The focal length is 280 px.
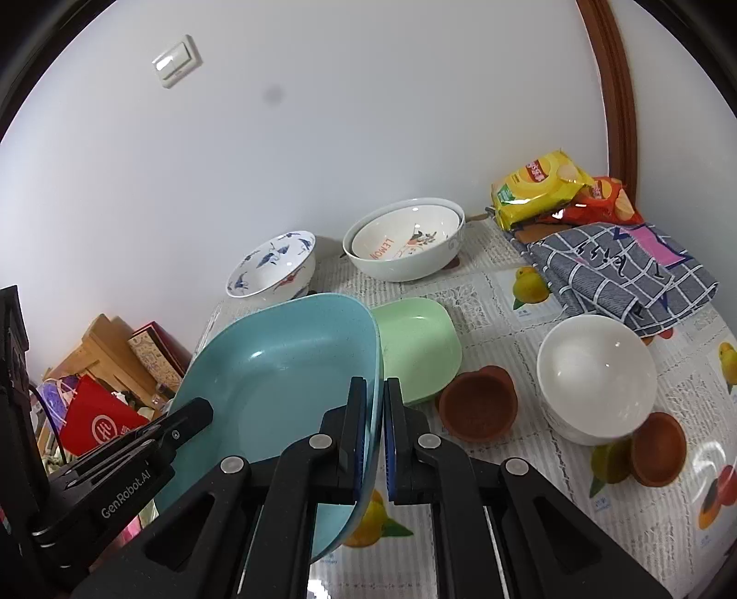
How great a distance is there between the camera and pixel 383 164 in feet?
1.50

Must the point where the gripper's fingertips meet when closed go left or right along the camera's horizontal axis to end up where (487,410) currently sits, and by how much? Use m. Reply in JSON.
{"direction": "right", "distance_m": 0.102}

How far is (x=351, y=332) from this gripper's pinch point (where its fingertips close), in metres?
0.04

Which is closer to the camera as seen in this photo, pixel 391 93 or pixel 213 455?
pixel 213 455

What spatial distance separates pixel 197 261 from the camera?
55.6cm

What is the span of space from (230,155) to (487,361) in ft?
1.76

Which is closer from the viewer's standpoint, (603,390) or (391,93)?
(603,390)

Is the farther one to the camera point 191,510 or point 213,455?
point 213,455

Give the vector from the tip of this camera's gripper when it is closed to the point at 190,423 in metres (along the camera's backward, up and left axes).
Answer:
(-0.004, -0.027, 0.110)

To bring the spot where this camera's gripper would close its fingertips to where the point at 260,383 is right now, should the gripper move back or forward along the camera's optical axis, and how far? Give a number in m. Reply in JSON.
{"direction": "forward", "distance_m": 0.037}

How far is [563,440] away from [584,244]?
0.26 metres

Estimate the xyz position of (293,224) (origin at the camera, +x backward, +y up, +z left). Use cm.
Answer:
(-52.3, 17.6, 15.8)

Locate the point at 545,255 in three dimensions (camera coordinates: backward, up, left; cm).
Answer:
(-30.9, 7.4, -21.7)

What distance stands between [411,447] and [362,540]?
0.20m

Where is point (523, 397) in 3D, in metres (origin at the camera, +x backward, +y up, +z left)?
(-0.247, -0.082, -0.148)

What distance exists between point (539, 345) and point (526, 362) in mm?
28

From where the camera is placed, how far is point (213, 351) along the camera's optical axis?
6.82 inches

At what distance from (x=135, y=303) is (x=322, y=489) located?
0.88m

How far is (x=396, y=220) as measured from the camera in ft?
1.63

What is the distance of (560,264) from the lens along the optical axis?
0.934 feet

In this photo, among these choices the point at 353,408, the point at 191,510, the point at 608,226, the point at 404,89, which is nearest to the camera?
the point at 191,510

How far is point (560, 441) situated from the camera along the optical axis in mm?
202

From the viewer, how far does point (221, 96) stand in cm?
33.6

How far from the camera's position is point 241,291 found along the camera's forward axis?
18.67 inches

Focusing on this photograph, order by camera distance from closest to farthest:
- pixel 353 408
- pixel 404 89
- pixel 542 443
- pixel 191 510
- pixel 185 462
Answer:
1. pixel 191 510
2. pixel 353 408
3. pixel 185 462
4. pixel 542 443
5. pixel 404 89

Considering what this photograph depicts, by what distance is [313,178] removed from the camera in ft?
1.54

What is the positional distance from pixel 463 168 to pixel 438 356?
36.4 cm
